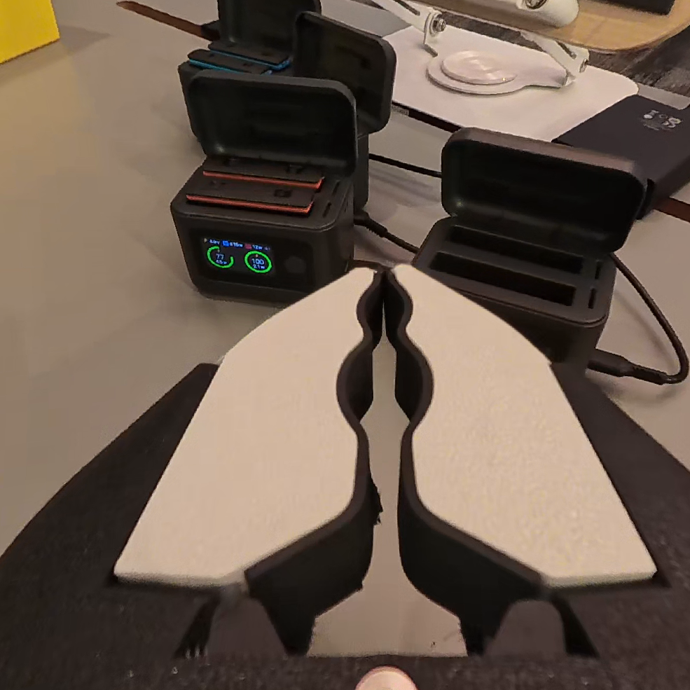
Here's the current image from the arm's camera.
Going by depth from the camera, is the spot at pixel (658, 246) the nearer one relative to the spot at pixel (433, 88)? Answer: yes
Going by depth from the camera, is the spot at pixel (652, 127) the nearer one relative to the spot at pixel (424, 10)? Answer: yes
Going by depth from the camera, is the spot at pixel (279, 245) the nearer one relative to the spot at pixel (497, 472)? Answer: no
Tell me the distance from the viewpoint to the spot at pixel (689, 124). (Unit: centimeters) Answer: approx. 33.7 cm
